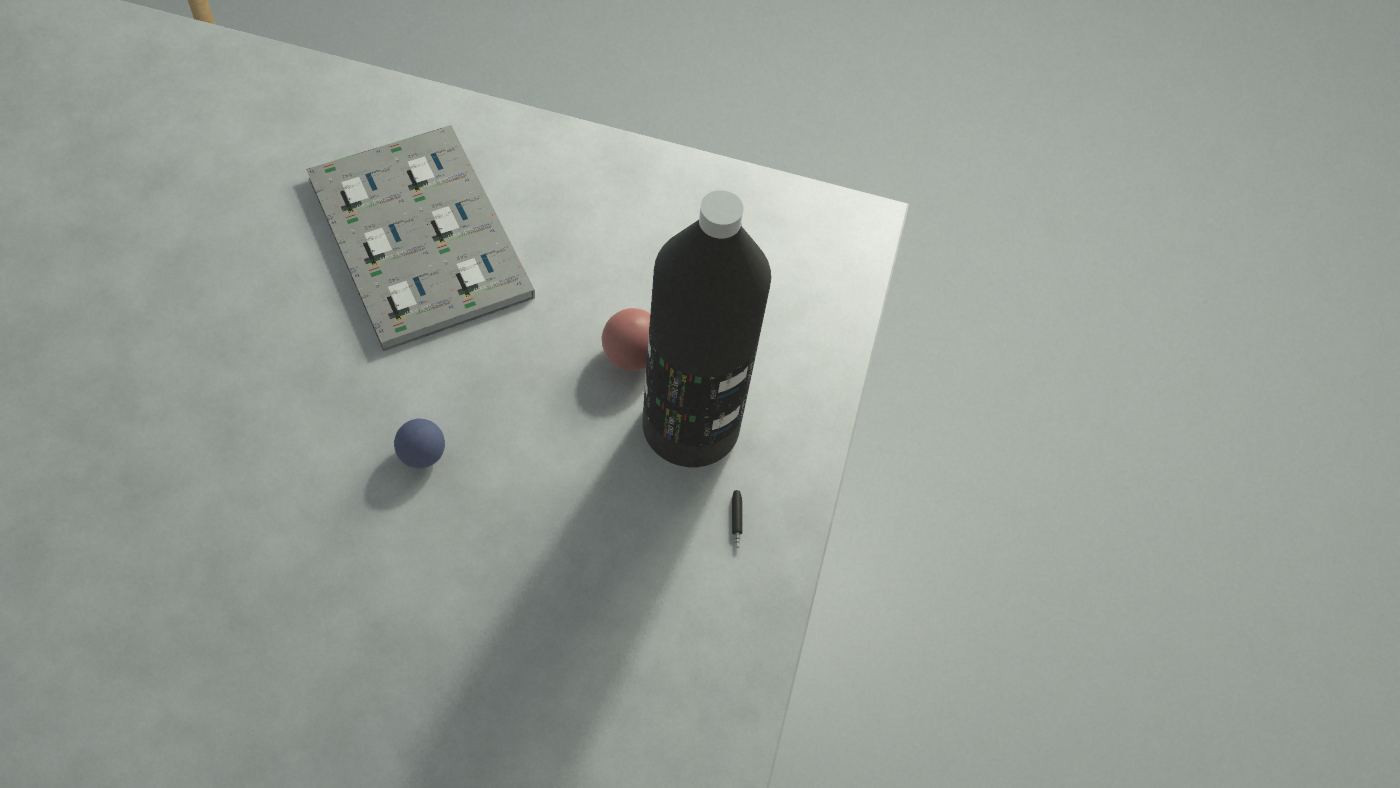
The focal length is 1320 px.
[request] Tell me how far into the scene the bottle at column 703, row 334 sits, measured from the camera.
[reply] 3.2 feet.
[request] i need the depth for the plug at column 737, row 516
[reply] 3.7 feet.
[request] I'd like the distance from the camera to the ball at column 419, row 443.
[reply] 3.6 feet.
[request] Which of these is closer to the viewer: the spot at column 558, row 104 or the spot at column 918, row 735?
[reply] The spot at column 918, row 735.
